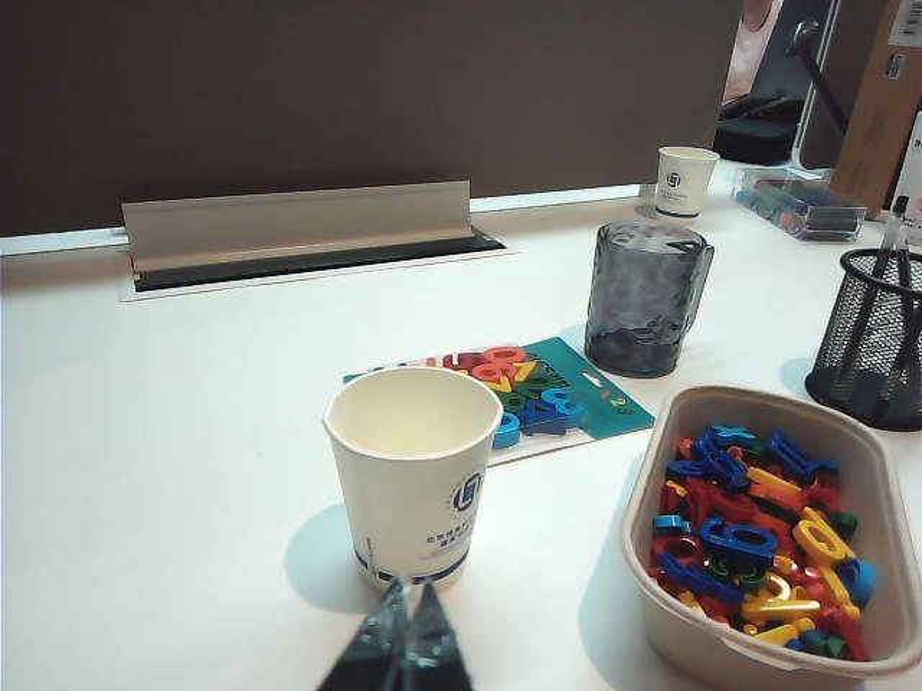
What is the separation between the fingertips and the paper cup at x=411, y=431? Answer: Looks like 21.8 centimeters.
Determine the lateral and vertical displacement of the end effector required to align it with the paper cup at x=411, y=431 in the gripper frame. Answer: The gripper should go 2.2 centimeters to the left and 10.7 centimeters down.
